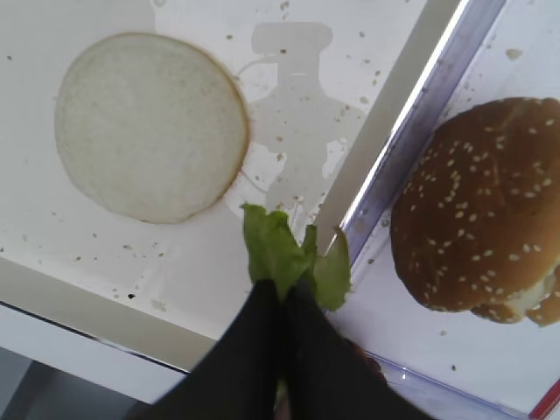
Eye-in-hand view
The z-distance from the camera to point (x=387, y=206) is 24.0 centimetres.
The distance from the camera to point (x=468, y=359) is 27.1 centimetres.
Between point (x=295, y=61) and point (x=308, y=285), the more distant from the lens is point (x=295, y=61).
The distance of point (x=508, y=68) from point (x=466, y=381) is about 19.3 centimetres.
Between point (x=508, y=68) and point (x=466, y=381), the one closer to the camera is point (x=508, y=68).
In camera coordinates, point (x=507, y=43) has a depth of 21.0 centimetres.
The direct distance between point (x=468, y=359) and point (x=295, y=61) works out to 21.0 centimetres.
